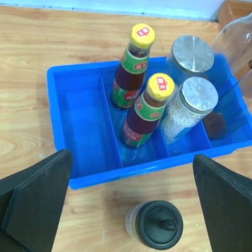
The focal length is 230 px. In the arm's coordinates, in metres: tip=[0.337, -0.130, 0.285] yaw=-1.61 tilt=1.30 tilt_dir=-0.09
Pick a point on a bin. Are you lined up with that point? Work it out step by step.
Bin: pixel (79, 126)
Going straight down, the gripper lands at: (102, 201)
Gap right in the picture ≈ -0.055 m
Gap up in the picture ≈ 0.134 m
Picture right, in the arm's axes = (cos(yaw), sin(yaw)) = (cos(-1.61), sin(-1.61)) = (-0.039, -0.999)
Picture up, in the arm's axes = (-sin(yaw), cos(yaw)) = (0.999, -0.039)
Move = gap right * picture right + gap up * picture up = -0.055 * (-0.039, -0.999) + 0.134 * (0.999, -0.039) = (0.136, 0.050) m
Goal = tip + move = (0.337, -0.130) + (0.136, 0.050) = (0.473, -0.080) m
Length of the move = sqrt(0.136^2 + 0.050^2) = 0.145 m
Lined up (within 0.02 m)? 0.145 >= 0.02, so no
